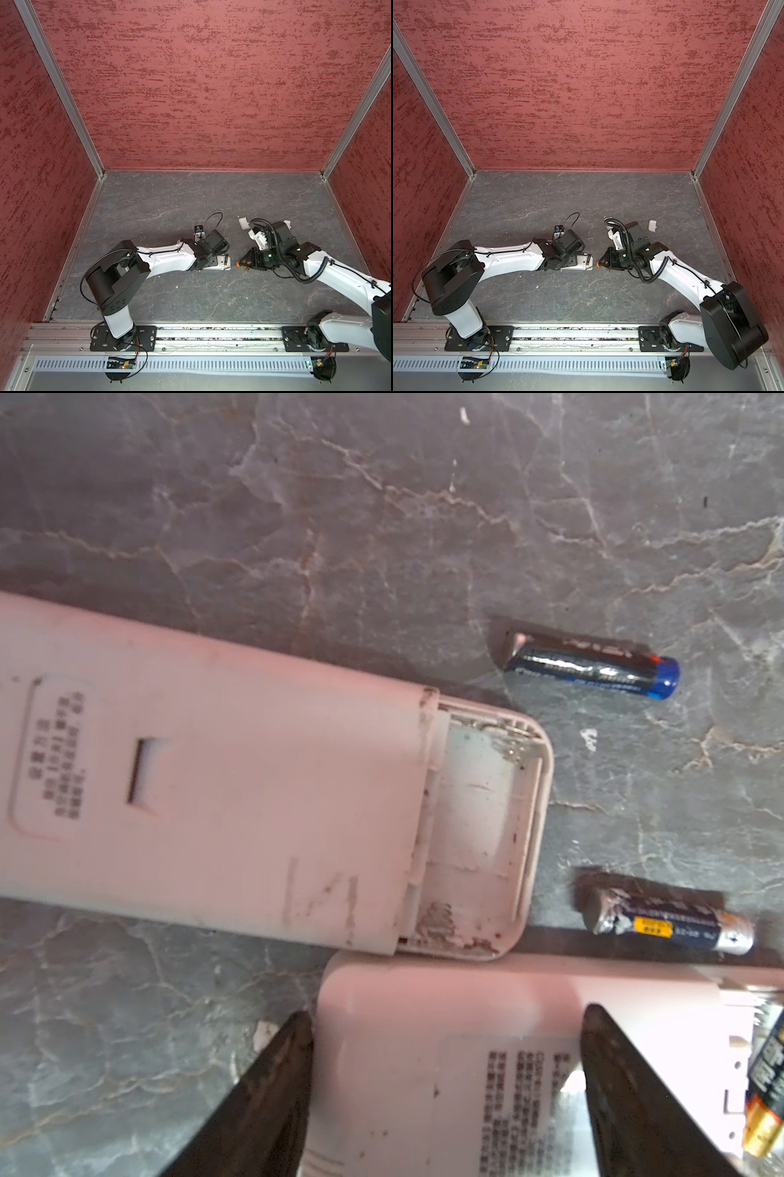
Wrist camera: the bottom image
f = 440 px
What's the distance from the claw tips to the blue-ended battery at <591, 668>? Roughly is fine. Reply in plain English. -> The Euclidean distance from the gripper fingertips to the blue-ended battery at <591, 668> is 8 centimeters.
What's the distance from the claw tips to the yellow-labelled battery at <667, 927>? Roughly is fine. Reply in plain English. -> The Euclidean distance from the gripper fingertips to the yellow-labelled battery at <667, 927> is 6 centimeters.
